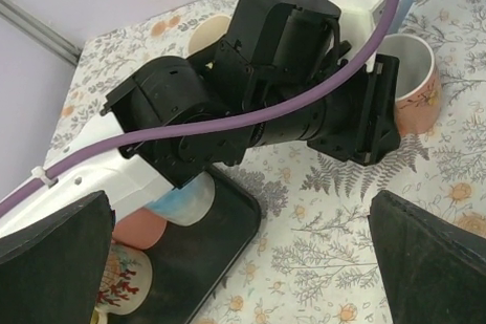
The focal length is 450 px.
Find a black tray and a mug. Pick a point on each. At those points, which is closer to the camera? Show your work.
Black tray: at (196, 253), depth ≈ 61.3 cm
Mug: at (418, 90), depth ≈ 43.0 cm
Compare the depths: 43.0 < 61.3
Answer: mug
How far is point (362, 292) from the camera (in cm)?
47.7
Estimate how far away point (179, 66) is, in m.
0.314
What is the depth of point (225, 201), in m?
0.625
